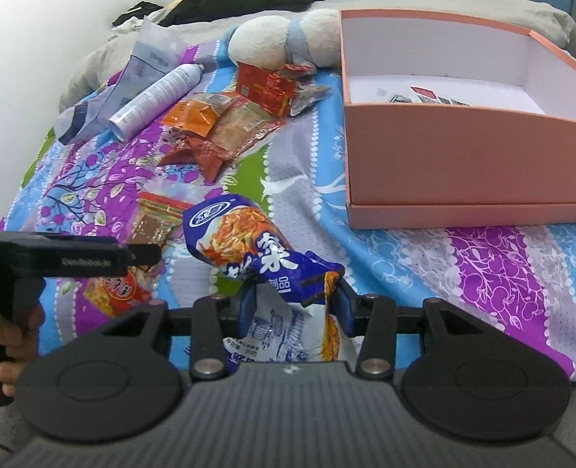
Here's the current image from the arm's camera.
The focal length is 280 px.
(1) Could you estimate how far the spot at (523, 236) is from the camera? Reply in plain English.
Solution: 188 millimetres from the camera.
(2) What's the camera's distance to the spot at (151, 188)? Reply in plain English.
Solution: Somewhere near 317 millimetres.
(3) What's the camera's distance to the spot at (299, 238)? Reply in plain English.
Solution: Maybe 245 millimetres.
(4) What's the length of the vector from the spot at (332, 50) to the spot at (410, 314)? Reply in plain English.
Solution: My estimate is 422 millimetres.
(5) What depth would a depth sensor at the camera report for the spot at (447, 290)? Reply in plain English.
Solution: It's about 185 millimetres away.
